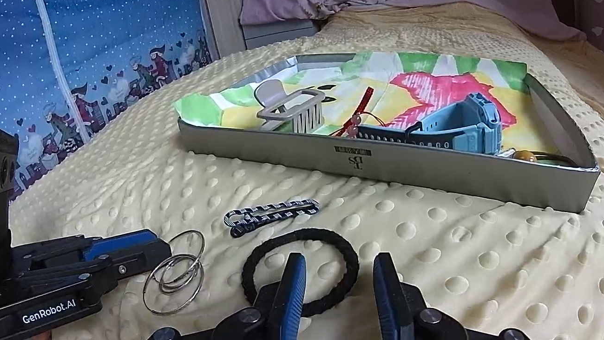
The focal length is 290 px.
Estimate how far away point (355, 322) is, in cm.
10.6
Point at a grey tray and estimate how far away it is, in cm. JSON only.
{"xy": [380, 166], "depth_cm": 17.6}
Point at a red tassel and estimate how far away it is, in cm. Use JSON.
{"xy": [363, 108], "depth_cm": 21.6}
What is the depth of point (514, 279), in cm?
10.8
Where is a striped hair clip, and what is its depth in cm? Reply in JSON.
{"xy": [271, 213], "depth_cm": 17.0}
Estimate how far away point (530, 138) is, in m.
0.215
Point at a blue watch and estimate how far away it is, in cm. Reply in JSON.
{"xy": [466, 130], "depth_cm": 17.3}
